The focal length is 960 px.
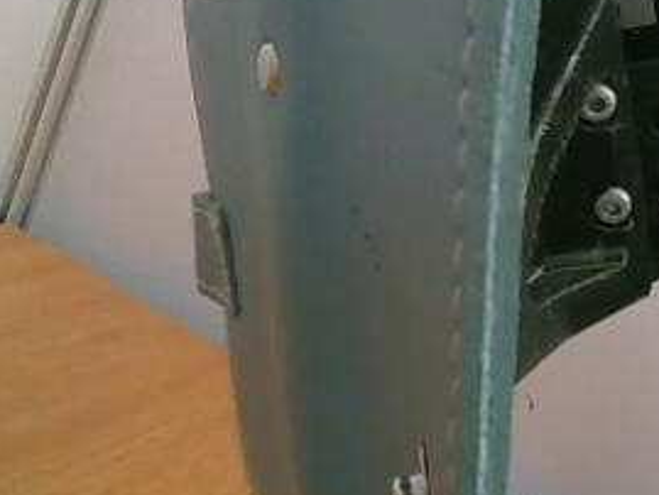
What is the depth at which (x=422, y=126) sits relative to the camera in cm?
9.1

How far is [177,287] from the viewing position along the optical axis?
97.4 cm

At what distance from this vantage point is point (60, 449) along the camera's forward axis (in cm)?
68.0

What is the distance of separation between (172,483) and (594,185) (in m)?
0.565

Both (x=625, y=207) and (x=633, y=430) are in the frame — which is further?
(x=633, y=430)

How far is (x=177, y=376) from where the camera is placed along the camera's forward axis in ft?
2.738

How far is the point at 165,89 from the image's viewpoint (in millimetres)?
957

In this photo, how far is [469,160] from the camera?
0.080 metres

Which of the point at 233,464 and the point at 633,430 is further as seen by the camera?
the point at 633,430

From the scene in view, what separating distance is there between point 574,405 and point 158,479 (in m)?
0.357

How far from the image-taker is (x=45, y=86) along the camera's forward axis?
0.986 metres

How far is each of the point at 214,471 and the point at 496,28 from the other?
68.0 centimetres

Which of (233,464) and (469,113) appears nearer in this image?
(469,113)

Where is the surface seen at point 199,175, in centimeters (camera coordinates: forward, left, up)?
(95.3, 12.3, 7.1)

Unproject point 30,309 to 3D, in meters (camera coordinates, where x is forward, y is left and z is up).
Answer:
(0.852, 0.250, -0.052)

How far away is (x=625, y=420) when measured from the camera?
80.5 cm

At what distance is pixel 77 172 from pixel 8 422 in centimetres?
37.5

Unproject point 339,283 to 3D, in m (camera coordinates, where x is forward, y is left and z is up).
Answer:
(0.123, -0.002, -0.004)

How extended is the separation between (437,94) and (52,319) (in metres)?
0.801

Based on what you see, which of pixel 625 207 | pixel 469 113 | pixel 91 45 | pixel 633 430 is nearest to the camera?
pixel 469 113

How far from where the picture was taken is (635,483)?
2.654 ft

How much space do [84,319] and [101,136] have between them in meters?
0.214

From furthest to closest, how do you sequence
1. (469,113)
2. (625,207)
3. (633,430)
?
1. (633,430)
2. (625,207)
3. (469,113)
